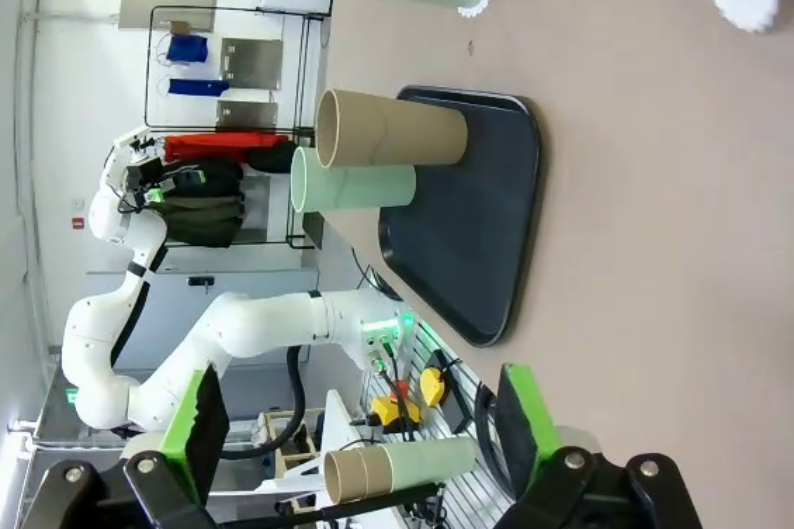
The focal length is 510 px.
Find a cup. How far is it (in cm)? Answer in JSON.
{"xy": [321, 189], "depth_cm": 63.3}
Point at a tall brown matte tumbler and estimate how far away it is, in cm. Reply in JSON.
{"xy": [361, 128], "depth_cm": 50.6}
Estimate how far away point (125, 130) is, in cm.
393.6
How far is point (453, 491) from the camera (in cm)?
85.6
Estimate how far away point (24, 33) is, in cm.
327.2
